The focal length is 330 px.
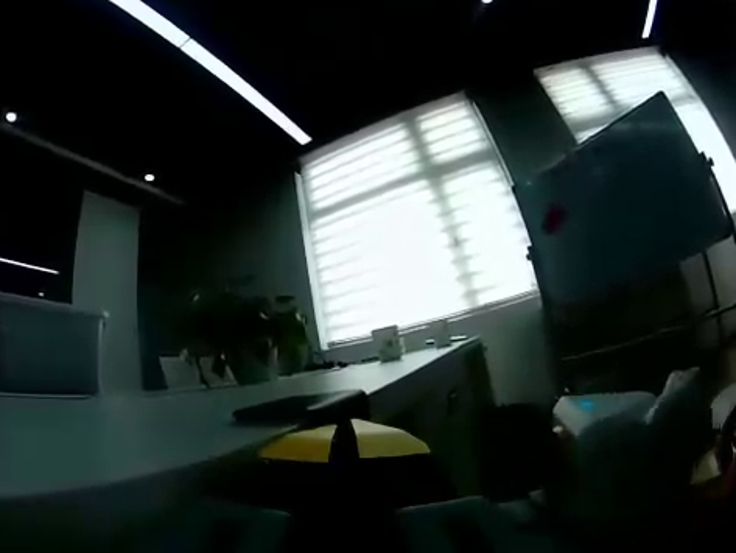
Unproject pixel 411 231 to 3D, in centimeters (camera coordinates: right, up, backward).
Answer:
(31.1, 31.8, -231.5)

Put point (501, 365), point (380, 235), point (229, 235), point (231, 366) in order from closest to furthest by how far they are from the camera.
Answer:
1. point (231, 366)
2. point (501, 365)
3. point (380, 235)
4. point (229, 235)

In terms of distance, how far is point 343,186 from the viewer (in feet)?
8.560

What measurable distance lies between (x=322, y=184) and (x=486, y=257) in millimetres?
1467

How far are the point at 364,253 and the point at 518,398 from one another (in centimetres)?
148.7

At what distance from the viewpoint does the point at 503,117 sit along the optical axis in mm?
2163

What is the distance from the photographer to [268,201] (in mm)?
2840

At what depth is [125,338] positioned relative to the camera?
2.393 meters

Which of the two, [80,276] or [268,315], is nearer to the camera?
[268,315]

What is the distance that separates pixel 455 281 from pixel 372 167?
1.108 metres

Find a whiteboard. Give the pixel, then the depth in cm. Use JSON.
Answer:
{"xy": [621, 212], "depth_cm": 90.9}

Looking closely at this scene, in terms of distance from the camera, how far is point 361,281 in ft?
7.861

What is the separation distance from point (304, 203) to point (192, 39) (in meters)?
1.661

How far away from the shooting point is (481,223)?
7.012ft

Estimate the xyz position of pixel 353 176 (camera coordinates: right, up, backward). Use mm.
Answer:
(-108, 803, -2579)

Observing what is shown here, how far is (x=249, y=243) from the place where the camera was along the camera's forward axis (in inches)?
111.49

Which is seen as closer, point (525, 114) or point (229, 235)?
point (525, 114)

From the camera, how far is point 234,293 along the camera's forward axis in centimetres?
91.3
